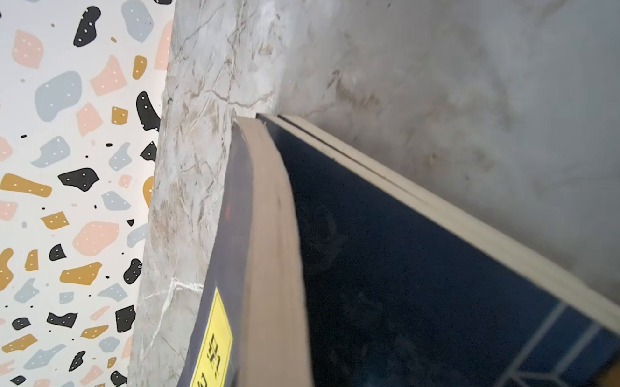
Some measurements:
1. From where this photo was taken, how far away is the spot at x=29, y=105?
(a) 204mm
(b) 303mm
(b) 303mm
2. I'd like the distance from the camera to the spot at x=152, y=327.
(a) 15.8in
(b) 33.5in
(a) 15.8in
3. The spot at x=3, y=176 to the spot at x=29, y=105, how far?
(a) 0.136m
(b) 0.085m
(b) 0.085m
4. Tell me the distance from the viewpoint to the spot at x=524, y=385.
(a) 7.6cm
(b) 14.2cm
(a) 7.6cm
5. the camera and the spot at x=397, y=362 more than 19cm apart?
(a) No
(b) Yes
(a) No
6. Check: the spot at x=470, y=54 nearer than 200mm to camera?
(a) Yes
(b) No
(a) Yes
